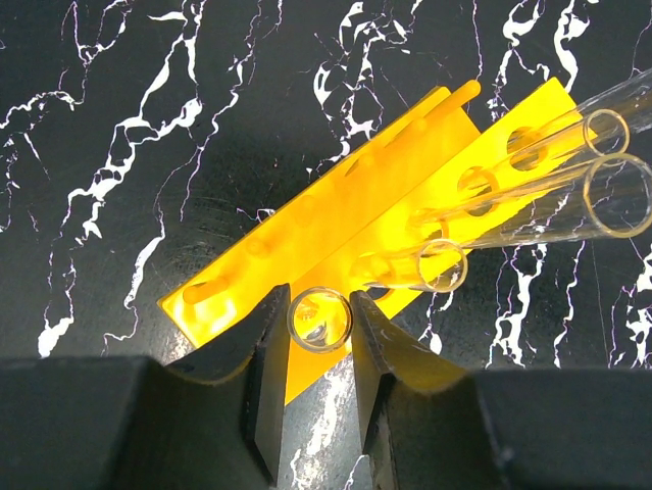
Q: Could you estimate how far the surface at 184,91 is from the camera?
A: Roughly 0.258 metres
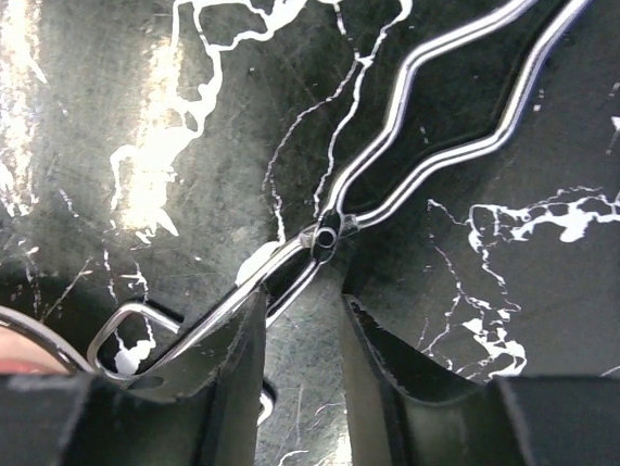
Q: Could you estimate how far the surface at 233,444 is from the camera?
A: Roughly 0.077 metres
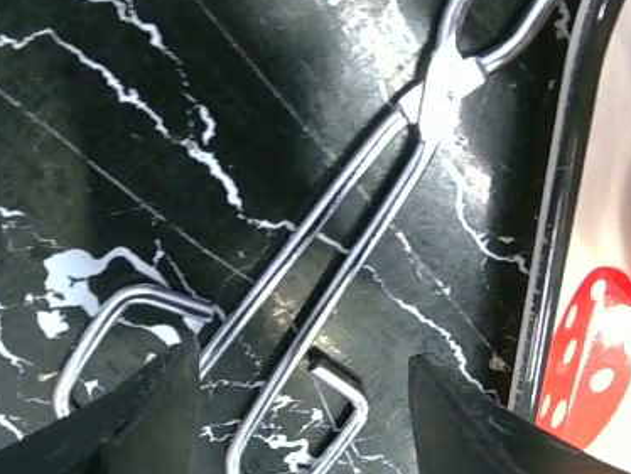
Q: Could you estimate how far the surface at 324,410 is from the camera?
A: Roughly 0.177 metres
